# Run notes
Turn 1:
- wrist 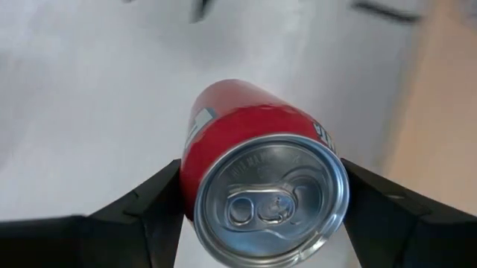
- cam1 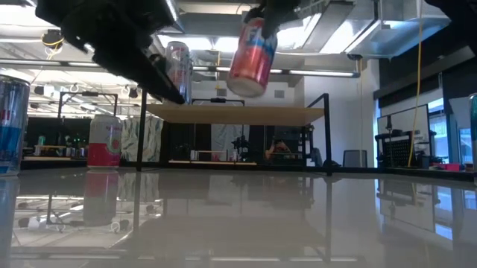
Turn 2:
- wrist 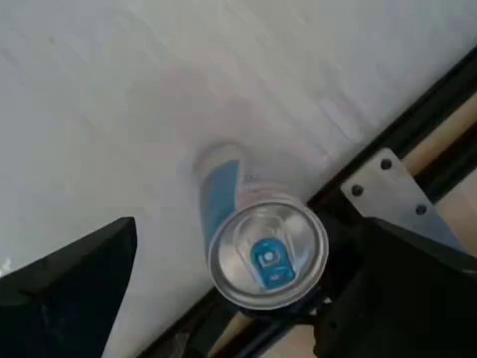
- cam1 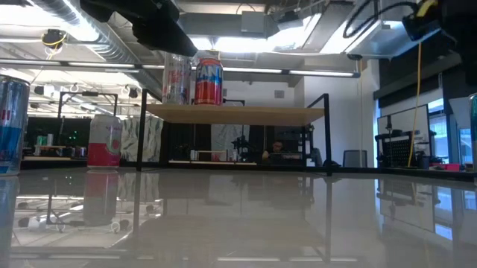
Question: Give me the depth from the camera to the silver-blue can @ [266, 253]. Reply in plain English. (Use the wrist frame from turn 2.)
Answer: Roughly 17.6 centimetres.

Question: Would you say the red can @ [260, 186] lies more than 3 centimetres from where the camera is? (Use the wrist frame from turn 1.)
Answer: yes

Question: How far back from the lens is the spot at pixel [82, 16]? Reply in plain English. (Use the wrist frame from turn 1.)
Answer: The spot at pixel [82, 16] sits about 31.1 centimetres away.

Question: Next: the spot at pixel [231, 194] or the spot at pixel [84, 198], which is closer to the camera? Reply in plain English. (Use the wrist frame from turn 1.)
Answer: The nearer one is the spot at pixel [231, 194].

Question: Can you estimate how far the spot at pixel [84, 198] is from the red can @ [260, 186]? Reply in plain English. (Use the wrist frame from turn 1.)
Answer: Just about 32.6 centimetres.

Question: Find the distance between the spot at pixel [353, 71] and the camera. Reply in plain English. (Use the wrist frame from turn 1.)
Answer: About 34.1 centimetres from the camera.

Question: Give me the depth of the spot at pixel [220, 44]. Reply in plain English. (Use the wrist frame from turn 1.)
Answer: Close to 32.6 centimetres.

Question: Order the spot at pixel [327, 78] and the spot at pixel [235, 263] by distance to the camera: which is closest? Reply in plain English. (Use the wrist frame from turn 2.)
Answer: The spot at pixel [235, 263] sits closer.

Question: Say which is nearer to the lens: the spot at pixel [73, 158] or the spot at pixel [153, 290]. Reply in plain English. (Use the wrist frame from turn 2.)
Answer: The spot at pixel [73, 158] is closer to the camera.

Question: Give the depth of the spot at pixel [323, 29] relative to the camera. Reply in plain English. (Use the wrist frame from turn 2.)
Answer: About 24.9 centimetres from the camera.

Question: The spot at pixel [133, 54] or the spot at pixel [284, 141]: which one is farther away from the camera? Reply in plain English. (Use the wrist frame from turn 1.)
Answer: The spot at pixel [133, 54] is the farther one.

